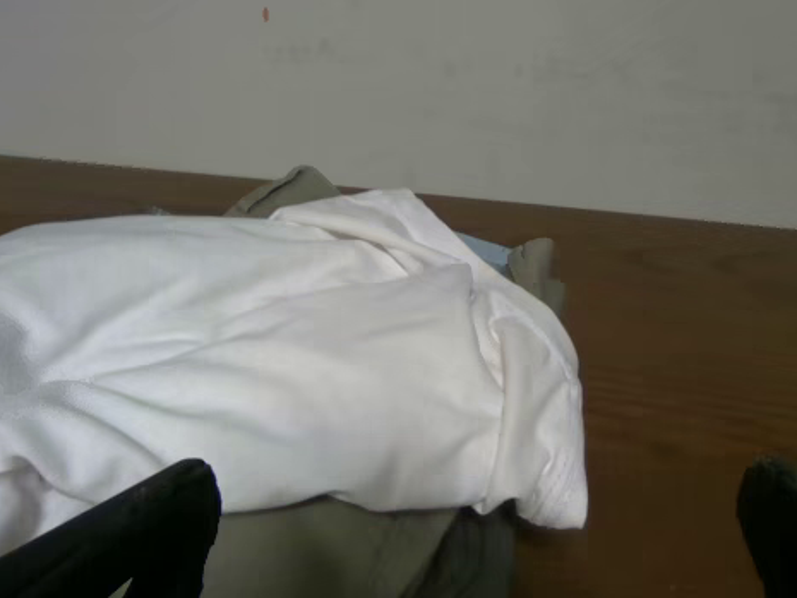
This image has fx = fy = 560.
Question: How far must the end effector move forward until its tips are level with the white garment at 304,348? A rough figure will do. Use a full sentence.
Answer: Along the tool axis, the white garment at 304,348 sits beyond the tool tip by 111 millimetres.

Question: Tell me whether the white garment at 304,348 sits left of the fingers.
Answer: Yep

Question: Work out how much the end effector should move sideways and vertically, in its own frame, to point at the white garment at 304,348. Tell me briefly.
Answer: Shift 68 millimetres left and 42 millimetres down.

